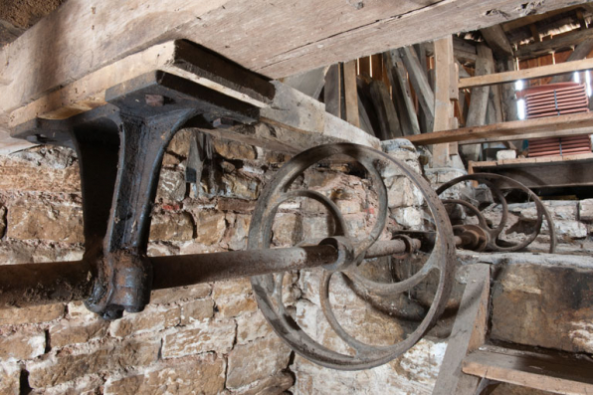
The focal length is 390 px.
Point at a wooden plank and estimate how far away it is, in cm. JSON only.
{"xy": [140, 66], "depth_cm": 62.7}
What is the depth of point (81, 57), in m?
0.699
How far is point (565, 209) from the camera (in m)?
2.568
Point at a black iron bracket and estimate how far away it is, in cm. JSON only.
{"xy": [129, 173], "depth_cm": 73.8}
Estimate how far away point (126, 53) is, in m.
0.644
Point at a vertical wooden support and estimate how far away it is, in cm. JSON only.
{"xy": [444, 97], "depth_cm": 253.5}
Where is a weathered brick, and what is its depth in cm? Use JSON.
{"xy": [92, 361], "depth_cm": 108.9}
